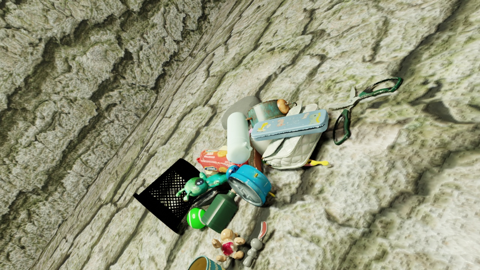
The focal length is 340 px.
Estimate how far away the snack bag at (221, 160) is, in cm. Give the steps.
Edge pixels: (197, 158), (247, 163)
Real size across the view ≈ 16.3 cm
Size in pixels = √((247 - 197)² + (163 - 158)²) = 50 px
Distance = focal length · real size / size in pixels = 340 · 16.3 / 50 = 110.8 cm
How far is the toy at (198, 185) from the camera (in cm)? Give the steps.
Edge pixels: (176, 197), (223, 173)
Real size across the view ≈ 17.0 cm
Size in pixels = √((223 - 176)² + (197 - 173)²) = 53 px
Distance = focal length · real size / size in pixels = 340 · 17.0 / 53 = 109.1 cm
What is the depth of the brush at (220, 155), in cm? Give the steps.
Edge pixels: (199, 162), (249, 139)
Real size across the view ≈ 19.5 cm
Size in pixels = √((249 - 199)² + (162 - 139)²) = 55 px
Distance = focal length · real size / size in pixels = 340 · 19.5 / 55 = 120.5 cm
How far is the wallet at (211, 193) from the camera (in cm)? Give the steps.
Edge pixels: (192, 208), (229, 184)
Real size across the view ≈ 13.6 cm
Size in pixels = √((229 - 192)² + (208 - 184)²) = 44 px
Distance = focal length · real size / size in pixels = 340 · 13.6 / 44 = 105.1 cm
